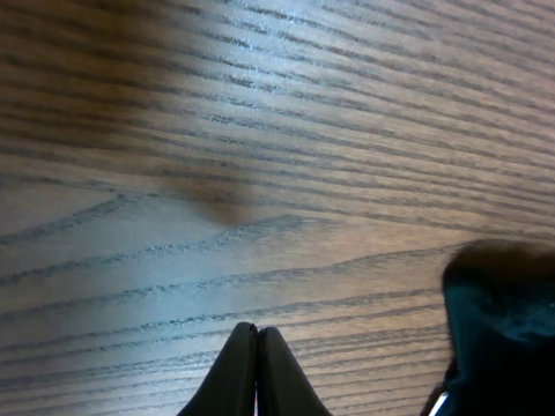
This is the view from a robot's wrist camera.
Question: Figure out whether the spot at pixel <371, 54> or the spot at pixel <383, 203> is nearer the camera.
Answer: spot at pixel <371, 54>

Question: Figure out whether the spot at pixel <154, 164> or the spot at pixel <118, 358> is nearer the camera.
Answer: spot at pixel <154, 164>

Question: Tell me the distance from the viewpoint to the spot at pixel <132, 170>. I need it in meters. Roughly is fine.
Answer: 0.10

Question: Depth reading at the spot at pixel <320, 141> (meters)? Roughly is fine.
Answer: 0.11

